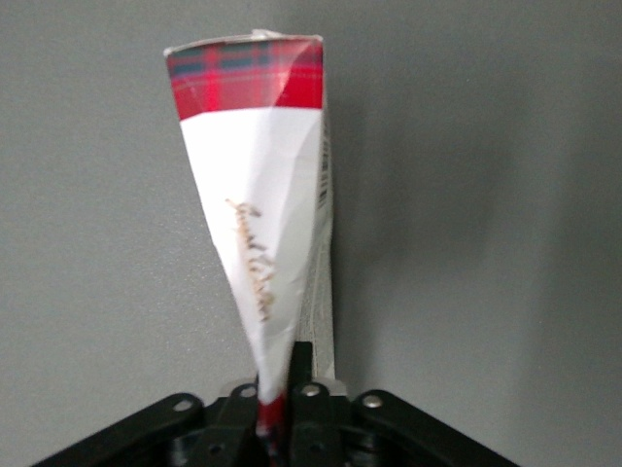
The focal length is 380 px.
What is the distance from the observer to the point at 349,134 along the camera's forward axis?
0.646ft

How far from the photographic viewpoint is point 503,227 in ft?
0.68

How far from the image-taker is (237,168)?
0.10 metres

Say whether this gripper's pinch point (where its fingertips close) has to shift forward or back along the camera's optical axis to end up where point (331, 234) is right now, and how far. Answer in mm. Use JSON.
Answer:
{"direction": "forward", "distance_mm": 42}

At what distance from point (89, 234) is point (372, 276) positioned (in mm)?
155

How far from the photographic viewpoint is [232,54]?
0.09 m

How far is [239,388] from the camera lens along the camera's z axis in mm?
119

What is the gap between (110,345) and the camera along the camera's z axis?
0.692ft

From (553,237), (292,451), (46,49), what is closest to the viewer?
(292,451)

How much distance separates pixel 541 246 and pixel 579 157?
0.171 feet

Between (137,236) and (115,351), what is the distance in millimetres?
68

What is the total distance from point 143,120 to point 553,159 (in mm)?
218

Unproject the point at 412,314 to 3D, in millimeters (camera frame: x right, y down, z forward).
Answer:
(56, 43, 215)

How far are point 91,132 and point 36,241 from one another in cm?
6.6

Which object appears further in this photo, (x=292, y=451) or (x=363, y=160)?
(x=363, y=160)

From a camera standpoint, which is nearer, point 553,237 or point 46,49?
point 46,49

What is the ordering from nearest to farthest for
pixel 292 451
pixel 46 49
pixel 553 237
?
pixel 292 451 < pixel 46 49 < pixel 553 237

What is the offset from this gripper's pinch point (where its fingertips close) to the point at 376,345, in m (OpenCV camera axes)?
(0.048, 0.009, 0.054)

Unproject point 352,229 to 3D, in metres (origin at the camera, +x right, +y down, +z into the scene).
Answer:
(0.021, -0.005, 0.205)

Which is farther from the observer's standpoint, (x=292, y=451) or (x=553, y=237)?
(x=553, y=237)

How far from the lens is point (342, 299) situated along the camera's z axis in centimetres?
21.2

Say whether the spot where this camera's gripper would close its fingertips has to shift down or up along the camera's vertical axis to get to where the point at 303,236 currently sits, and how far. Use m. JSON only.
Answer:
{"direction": "up", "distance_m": 0.053}

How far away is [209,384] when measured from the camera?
8.55 inches

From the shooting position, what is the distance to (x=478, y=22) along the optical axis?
191mm

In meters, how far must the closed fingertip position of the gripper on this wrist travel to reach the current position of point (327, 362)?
0.05

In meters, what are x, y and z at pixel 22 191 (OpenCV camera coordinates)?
(-0.152, -0.025, 0.195)
